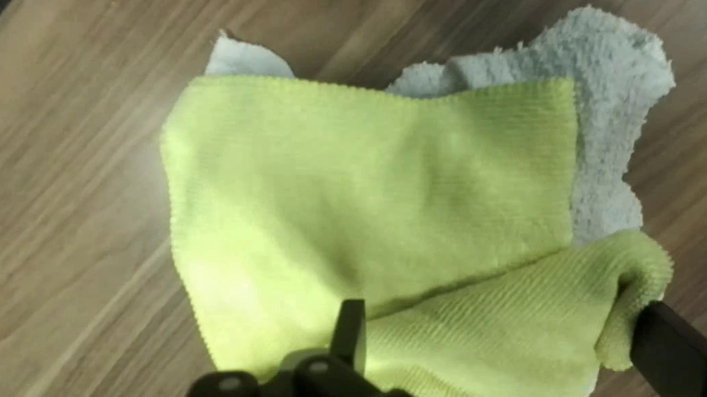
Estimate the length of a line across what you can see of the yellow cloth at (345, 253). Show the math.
Actual size ≈ 16.9 cm
Endpoints: (172, 252), (666, 256)
Size in pixels = sqrt((666 - 172)^2 + (256 - 252)^2) = 494 px
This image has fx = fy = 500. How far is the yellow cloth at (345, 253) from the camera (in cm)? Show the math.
Depth = focal length * actual size / size in pixels = 500 * 16.9 / 494 = 17.1 cm
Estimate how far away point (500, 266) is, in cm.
16.3
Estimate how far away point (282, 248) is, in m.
0.18
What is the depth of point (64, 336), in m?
0.24
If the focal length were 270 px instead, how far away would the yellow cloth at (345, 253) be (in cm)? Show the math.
Depth = focal length * actual size / size in pixels = 270 * 16.9 / 494 = 9.2 cm
